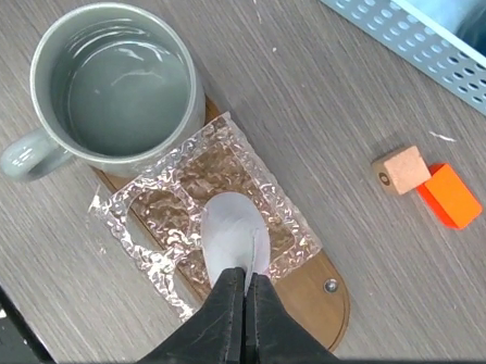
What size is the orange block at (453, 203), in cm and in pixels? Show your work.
True size ≈ 5.1 cm
Edge pixels: (431, 175), (469, 223)
Size in pixels = √((469 − 431)² + (223 − 175)²) = 61 px
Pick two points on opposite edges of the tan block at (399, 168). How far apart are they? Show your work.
True size ≈ 3.3 cm
Edge pixels: (392, 152), (410, 189)
Size in pixels = √((410 − 392)² + (189 − 152)²) = 41 px
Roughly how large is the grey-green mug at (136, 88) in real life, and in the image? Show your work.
True size ≈ 9.4 cm
Edge pixels: (31, 93), (202, 85)
Size in pixels = √((202 − 31)² + (93 − 85)²) = 171 px
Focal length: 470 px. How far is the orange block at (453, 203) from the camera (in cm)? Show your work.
Depth = focal length × true size / size in pixels = 470 × 5.1 / 61 = 39.3 cm
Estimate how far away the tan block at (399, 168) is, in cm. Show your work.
Depth = focal length × true size / size in pixels = 470 × 3.3 / 41 = 37.8 cm
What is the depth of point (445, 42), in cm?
32.2
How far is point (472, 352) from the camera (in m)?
0.42
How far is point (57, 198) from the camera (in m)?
0.37
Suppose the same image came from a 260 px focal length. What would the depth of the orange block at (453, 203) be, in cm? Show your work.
Depth = focal length × true size / size in pixels = 260 × 5.1 / 61 = 21.7 cm
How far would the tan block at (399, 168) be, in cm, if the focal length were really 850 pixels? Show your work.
Depth = focal length × true size / size in pixels = 850 × 3.3 / 41 = 68.4 cm
